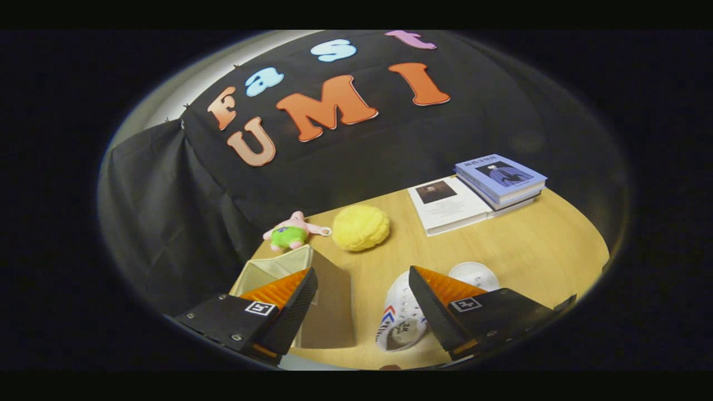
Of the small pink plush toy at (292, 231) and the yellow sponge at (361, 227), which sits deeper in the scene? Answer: small pink plush toy
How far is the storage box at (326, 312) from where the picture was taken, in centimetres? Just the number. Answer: 22.6
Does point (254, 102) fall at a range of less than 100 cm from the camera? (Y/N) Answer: Y.
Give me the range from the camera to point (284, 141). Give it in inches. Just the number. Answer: 27.0
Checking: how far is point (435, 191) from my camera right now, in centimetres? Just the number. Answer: 53.6
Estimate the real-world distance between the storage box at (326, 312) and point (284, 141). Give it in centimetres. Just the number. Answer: 73.6
